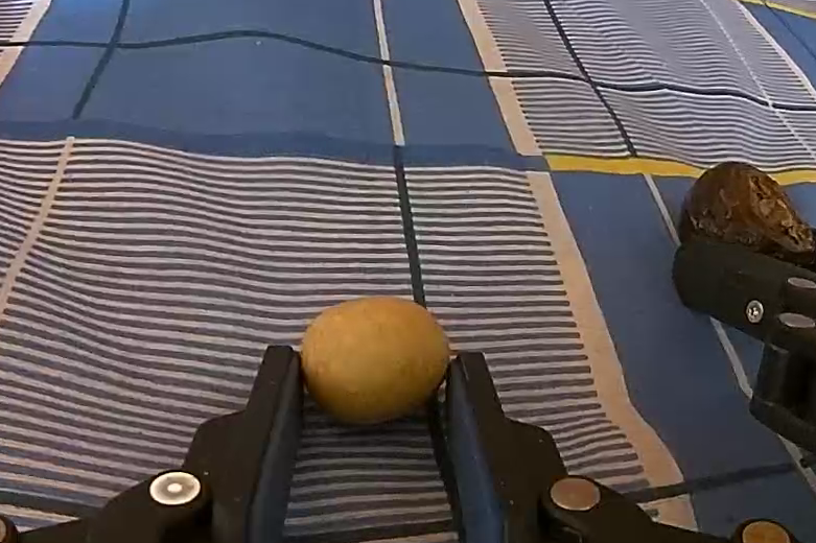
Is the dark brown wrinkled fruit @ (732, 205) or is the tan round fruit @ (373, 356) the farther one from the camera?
The dark brown wrinkled fruit.
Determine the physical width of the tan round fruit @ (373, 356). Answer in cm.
About 2.6 cm.
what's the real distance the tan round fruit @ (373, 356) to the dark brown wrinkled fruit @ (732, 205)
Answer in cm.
About 11.0 cm.
